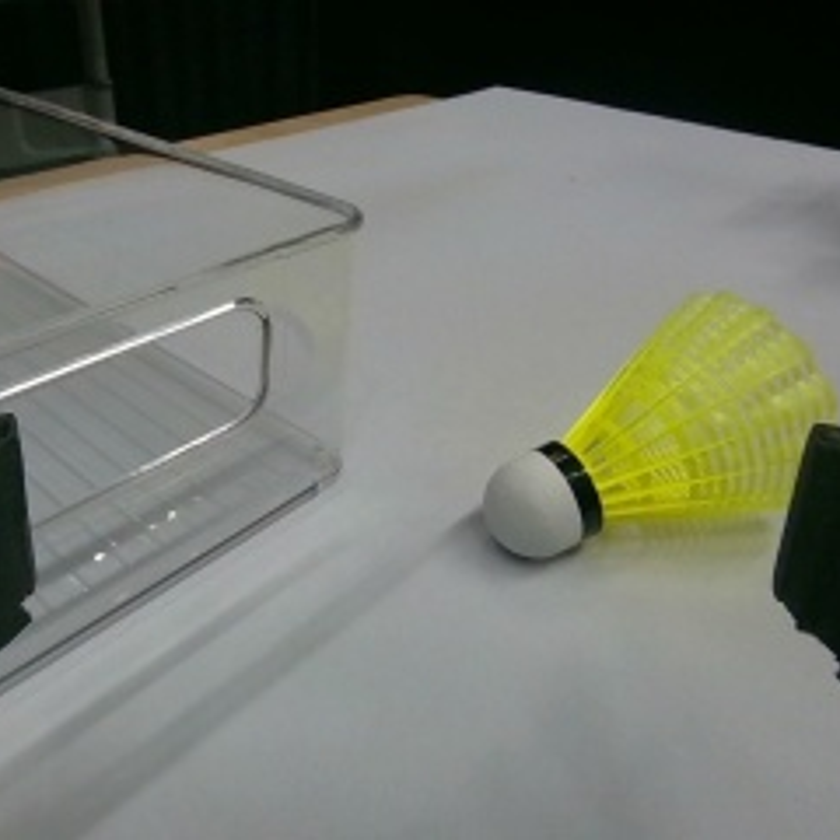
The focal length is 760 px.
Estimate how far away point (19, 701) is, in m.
0.158
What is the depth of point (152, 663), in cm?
16.8
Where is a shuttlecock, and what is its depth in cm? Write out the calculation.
Pixel: (680, 449)
Opposite edges: (577, 545), (800, 343)
Span in pixels = sqrt((800 - 577)^2 + (545 - 343)^2) = 301 px
True span ≈ 7.3 cm
Depth = focal length * true span / span in pixels = 760 * 7.3 / 301 = 18.4 cm
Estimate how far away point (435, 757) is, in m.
0.153
